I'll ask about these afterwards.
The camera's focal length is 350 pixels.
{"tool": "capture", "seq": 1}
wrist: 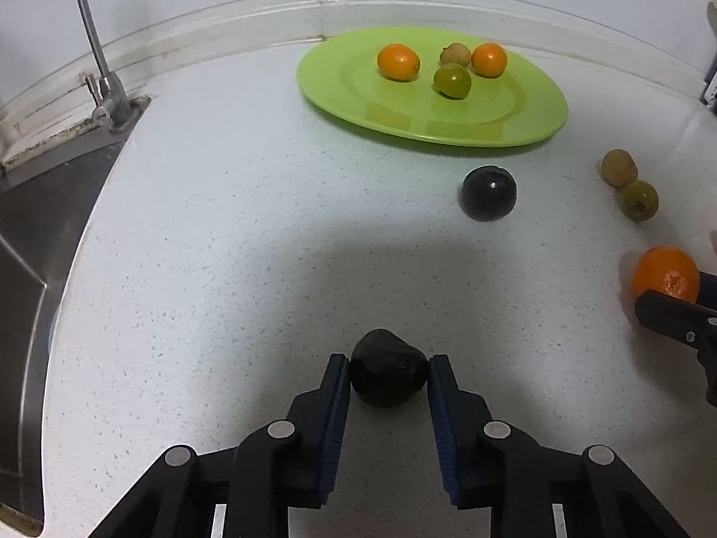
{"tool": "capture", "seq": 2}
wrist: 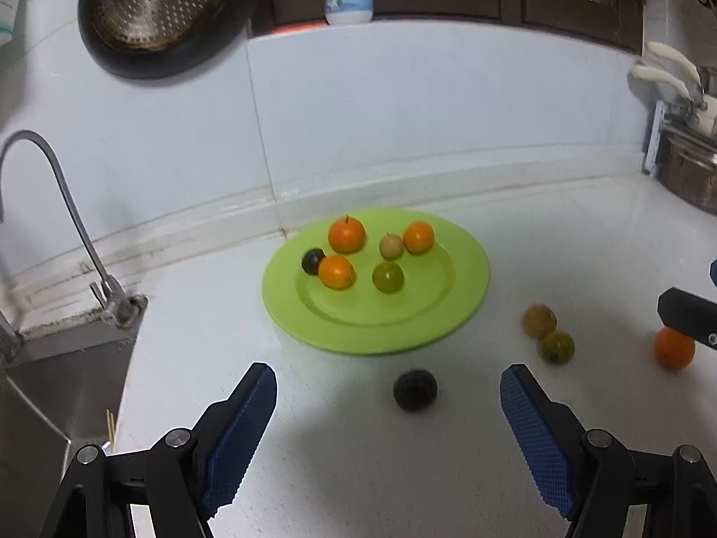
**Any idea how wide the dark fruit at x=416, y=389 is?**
3.1 centimetres

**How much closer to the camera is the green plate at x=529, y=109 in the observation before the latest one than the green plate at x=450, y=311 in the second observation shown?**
5.2 centimetres

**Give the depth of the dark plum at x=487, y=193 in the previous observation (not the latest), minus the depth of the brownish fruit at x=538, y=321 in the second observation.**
-9.7 centimetres

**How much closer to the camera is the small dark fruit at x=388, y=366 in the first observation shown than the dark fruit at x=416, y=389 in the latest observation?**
11.1 centimetres

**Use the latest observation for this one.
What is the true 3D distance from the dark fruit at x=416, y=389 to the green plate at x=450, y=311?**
8.5 centimetres

